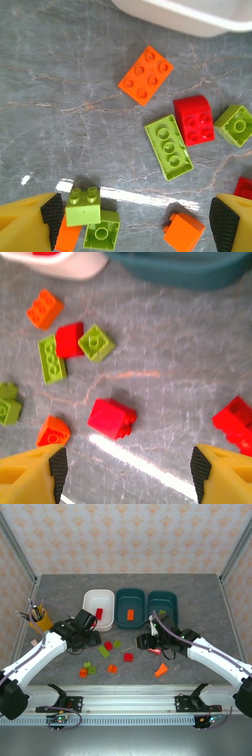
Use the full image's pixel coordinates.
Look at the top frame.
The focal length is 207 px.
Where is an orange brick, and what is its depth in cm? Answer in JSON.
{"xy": [183, 231], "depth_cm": 21.7}
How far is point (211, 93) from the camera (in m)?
0.225
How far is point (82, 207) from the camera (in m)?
0.187
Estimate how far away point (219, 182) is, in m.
0.241
